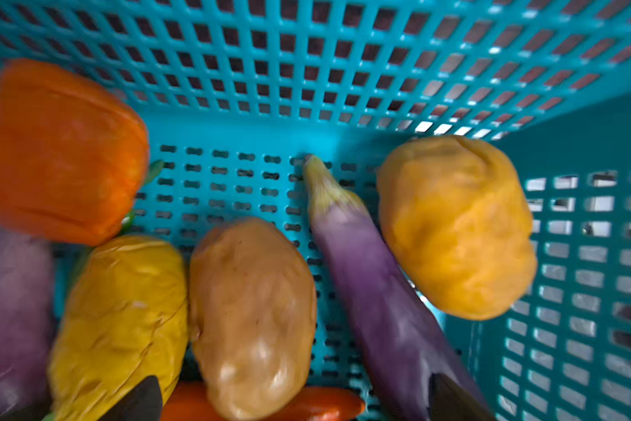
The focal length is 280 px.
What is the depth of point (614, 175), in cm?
11.9
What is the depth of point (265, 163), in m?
0.164
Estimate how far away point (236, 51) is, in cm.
11.0
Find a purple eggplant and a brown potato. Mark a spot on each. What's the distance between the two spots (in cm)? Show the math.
Purple eggplant: at (407, 350), depth ≈ 12.7 cm
Brown potato: at (253, 302), depth ≈ 11.6 cm
Offset in the image plane ≈ 7.3 cm
Depth offset = 12.7 - 11.6 = 1.1 cm
Total distance = √(offset in the image plane² + depth offset²) = √(7.3² + 1.1²) = 7.4 cm
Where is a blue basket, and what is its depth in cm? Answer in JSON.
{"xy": [255, 78], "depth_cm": 12.4}
